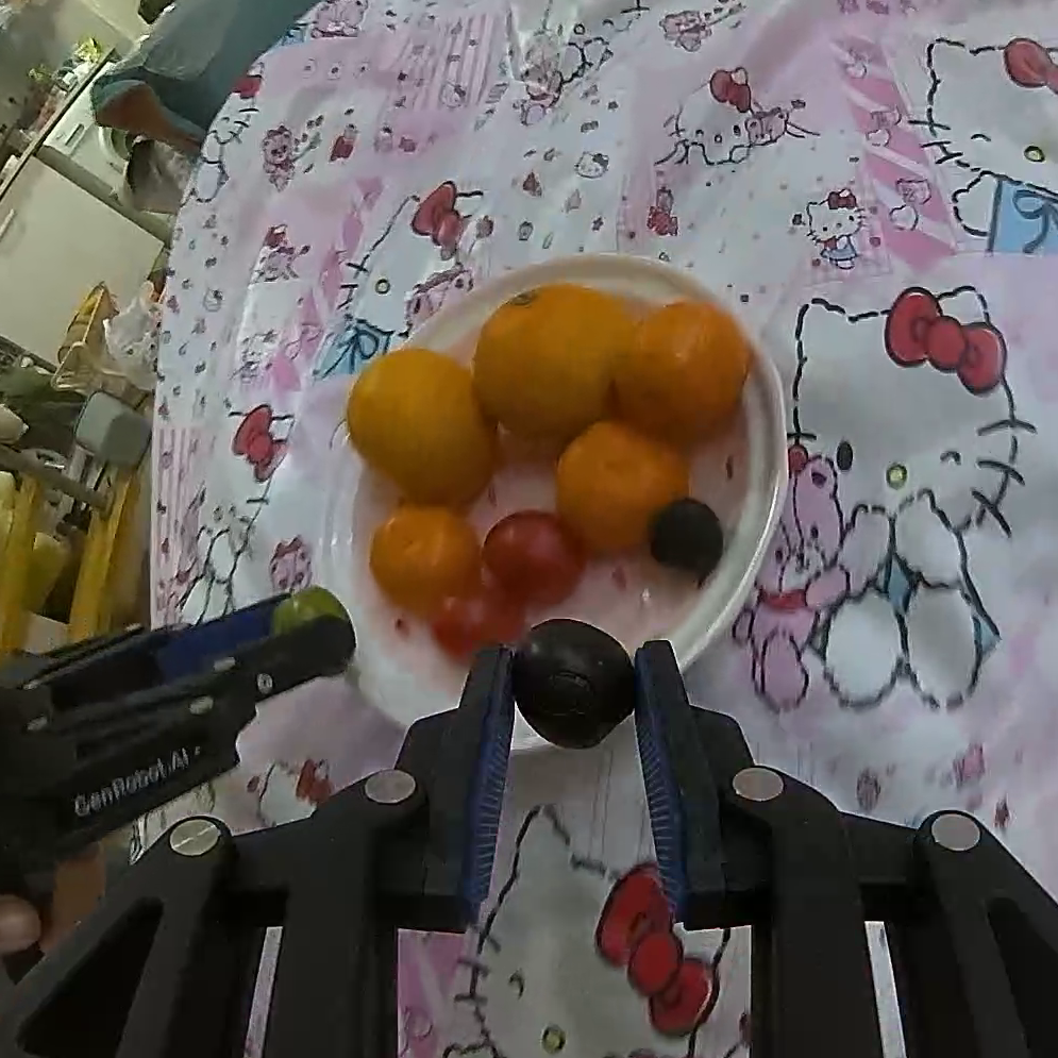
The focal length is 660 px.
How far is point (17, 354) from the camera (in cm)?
160.7
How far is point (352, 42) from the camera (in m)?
0.41
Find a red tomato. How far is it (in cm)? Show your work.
Location: (532, 554)
Edge pixels: (498, 521), (570, 593)
Apparent span = sqrt((570 - 498)^2 + (593 - 521)^2) = 102 px
True span: about 3.5 cm
Distance from the camera = focal length * true span / apparent span = 660 * 3.5 / 102 = 22.6 cm
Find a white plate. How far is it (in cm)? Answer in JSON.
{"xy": [738, 473], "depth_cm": 20.8}
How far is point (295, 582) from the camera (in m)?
0.29
